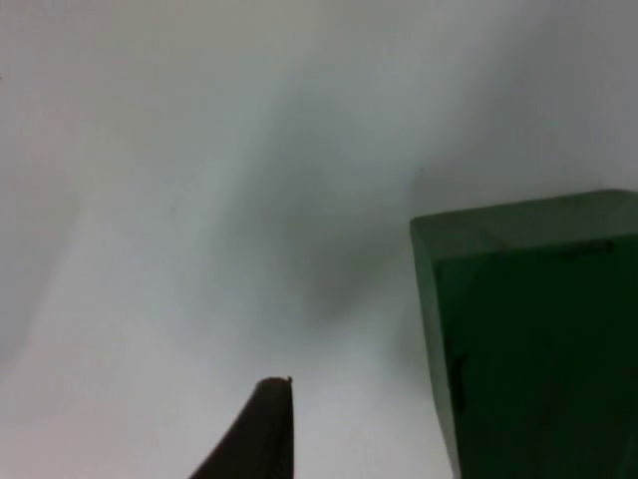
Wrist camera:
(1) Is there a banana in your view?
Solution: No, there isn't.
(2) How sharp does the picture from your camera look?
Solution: It looks soft and somewhat blurry.
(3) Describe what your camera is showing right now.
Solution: A dark green, box-shaped object sits at the right side of the view, partly cut off by the edge. The rest is mostly a plain pale grey surface with soft shadows. A dark pointed shape, probably part of the gripper, pokes in from the bottom.
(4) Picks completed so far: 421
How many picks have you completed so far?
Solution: I have completed 421 picks so far.
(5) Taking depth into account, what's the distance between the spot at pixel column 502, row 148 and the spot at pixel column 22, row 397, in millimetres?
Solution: roughly 135 mm
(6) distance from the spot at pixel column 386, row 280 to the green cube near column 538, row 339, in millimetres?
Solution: roughly 53 mm
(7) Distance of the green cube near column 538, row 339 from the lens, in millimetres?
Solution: roughly 99 mm
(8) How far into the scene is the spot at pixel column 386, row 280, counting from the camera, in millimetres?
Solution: roughly 148 mm
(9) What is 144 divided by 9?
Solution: 16
